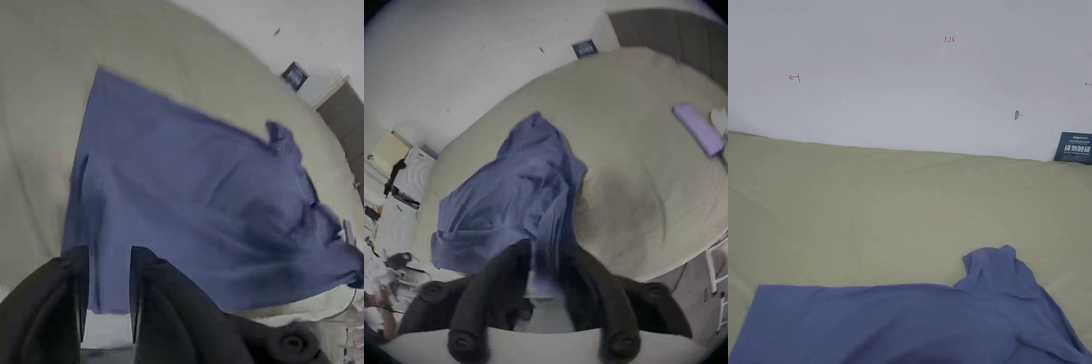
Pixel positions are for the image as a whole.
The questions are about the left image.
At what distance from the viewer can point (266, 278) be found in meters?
0.37

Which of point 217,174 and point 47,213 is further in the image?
point 217,174

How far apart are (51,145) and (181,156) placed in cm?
18.8

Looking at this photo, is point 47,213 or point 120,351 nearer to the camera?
point 47,213

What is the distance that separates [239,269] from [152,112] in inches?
10.84

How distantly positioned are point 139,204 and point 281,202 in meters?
0.34

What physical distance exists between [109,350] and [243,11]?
4.433ft

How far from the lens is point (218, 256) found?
319 millimetres

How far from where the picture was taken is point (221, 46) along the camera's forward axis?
785mm

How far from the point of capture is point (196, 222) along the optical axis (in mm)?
315

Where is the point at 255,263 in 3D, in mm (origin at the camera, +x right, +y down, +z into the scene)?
(125, 131, 362)

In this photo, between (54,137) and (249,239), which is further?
(249,239)

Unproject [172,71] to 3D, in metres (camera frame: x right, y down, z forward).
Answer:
(-0.012, -0.230, 0.454)

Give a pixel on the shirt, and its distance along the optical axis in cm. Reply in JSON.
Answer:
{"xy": [187, 177], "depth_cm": 33.9}

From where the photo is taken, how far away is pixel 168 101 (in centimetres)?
39.0

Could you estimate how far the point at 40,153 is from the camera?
0.22m

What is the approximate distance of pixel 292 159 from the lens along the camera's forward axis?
622 millimetres

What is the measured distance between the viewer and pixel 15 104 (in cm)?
21.8
